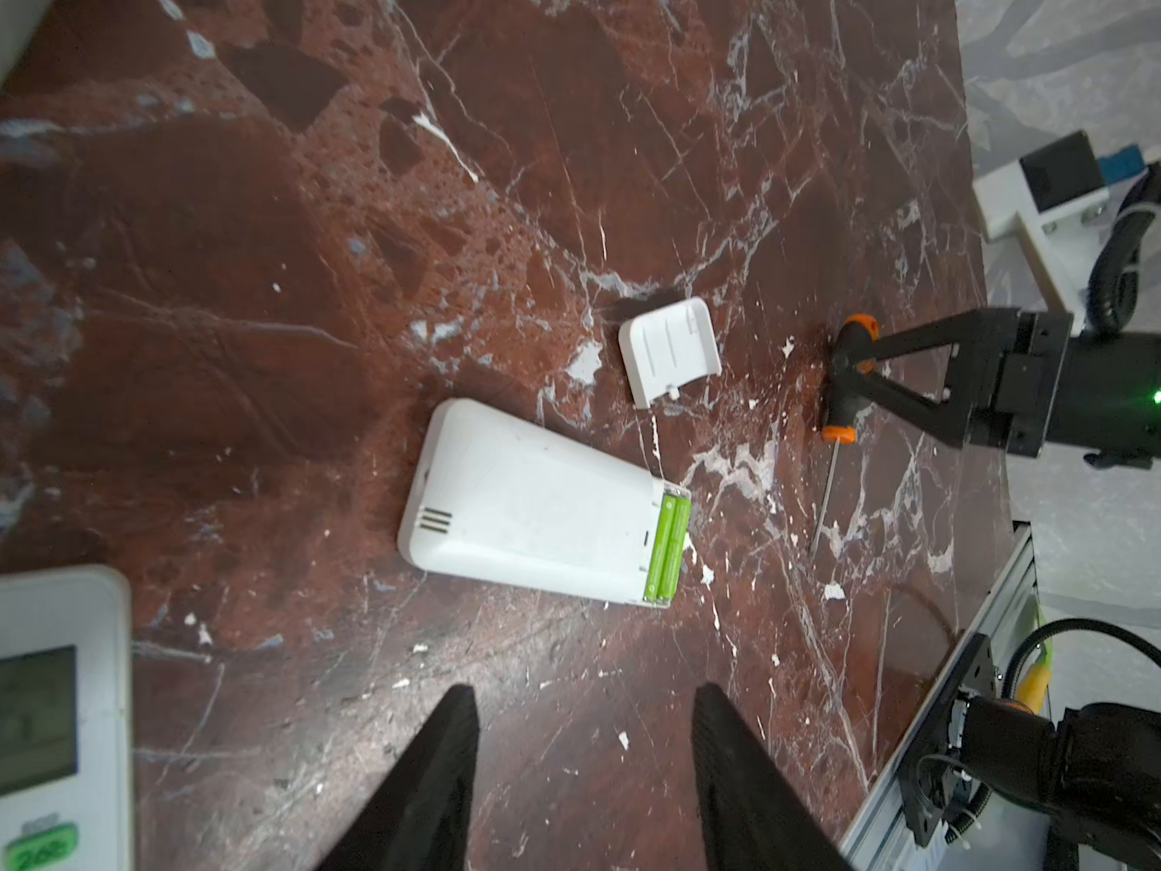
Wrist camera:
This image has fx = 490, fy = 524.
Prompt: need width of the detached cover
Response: I'd estimate 1.4 inches.

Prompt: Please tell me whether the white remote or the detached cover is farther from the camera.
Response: The detached cover sits farther back.

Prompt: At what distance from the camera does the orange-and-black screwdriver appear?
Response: The camera is 12.3 inches from the orange-and-black screwdriver.

